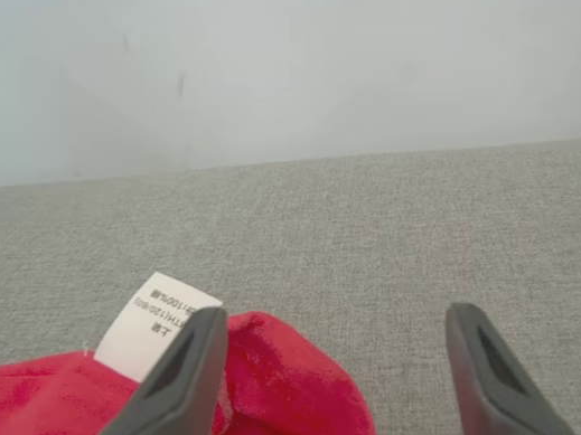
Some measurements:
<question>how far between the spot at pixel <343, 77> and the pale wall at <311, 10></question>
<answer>5.2 cm.</answer>
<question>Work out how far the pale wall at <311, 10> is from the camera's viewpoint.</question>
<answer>42.8 cm.</answer>
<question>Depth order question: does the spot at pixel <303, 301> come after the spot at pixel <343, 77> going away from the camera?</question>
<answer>Nope.</answer>
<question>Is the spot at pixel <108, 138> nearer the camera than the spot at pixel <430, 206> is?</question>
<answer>Nope.</answer>
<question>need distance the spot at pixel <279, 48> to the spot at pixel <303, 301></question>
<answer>29.2 cm.</answer>
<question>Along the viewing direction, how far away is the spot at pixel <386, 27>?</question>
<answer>42.4 cm.</answer>
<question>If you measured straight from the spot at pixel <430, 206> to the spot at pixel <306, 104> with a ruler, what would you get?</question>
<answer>23.7 cm.</answer>
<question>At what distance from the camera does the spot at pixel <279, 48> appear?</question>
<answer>44.5 cm.</answer>
